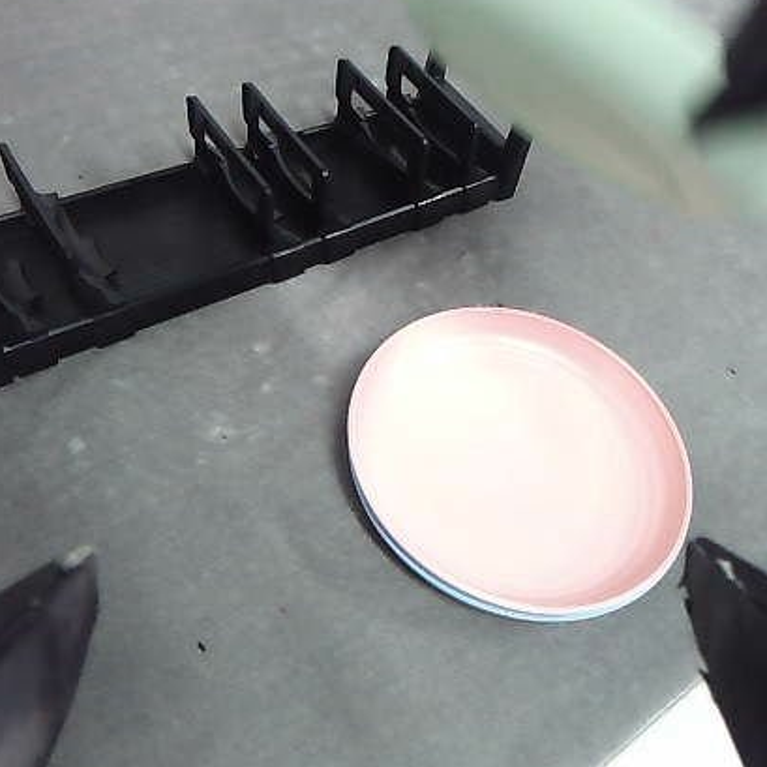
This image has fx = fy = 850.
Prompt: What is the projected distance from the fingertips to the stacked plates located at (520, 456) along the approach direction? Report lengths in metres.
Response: 0.351 m.

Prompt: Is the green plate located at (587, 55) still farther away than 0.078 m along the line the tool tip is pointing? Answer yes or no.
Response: Yes.

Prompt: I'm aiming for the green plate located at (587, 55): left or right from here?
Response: Right.

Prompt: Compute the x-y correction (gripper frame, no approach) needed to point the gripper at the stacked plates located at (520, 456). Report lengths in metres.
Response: Right by 0.075 m, down by 0.158 m.

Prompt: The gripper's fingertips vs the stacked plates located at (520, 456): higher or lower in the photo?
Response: Lower.

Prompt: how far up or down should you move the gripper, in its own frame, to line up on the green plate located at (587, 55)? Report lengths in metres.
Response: Up by 0.068 m.

